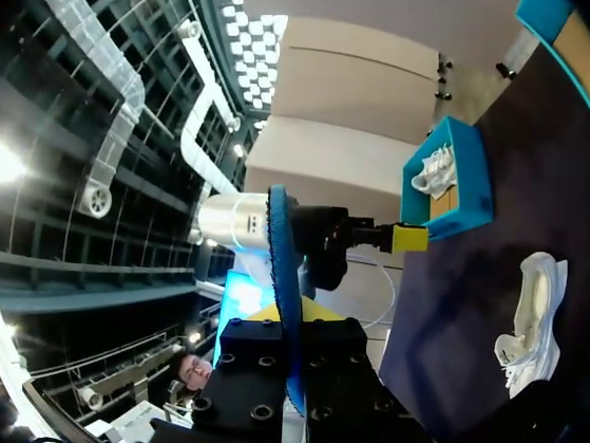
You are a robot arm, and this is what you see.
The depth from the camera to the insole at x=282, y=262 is 0.1 m.
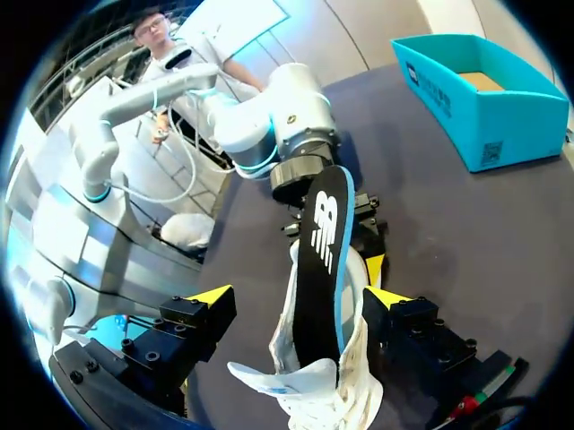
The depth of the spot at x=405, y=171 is 0.3 m.
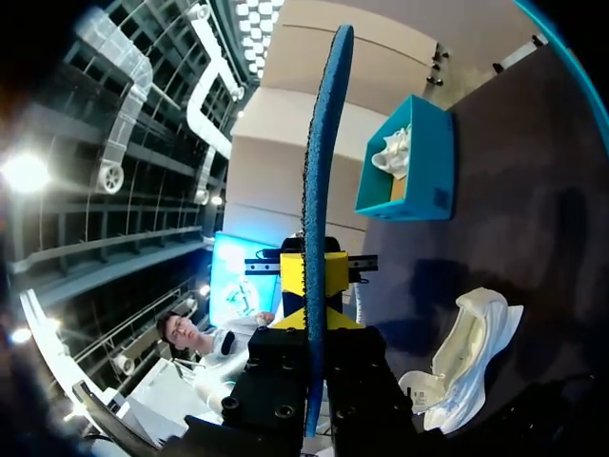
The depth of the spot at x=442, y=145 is 0.4 m.
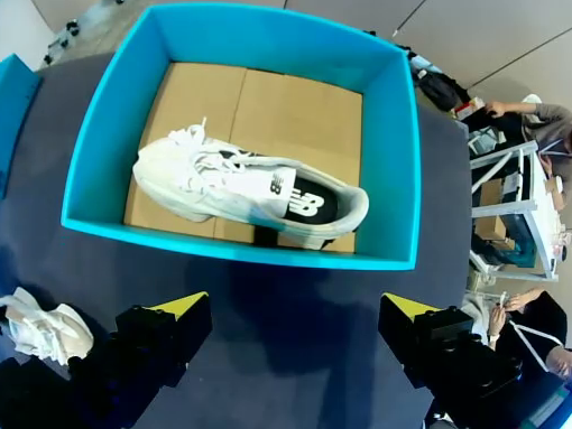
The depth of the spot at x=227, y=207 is 0.2 m.
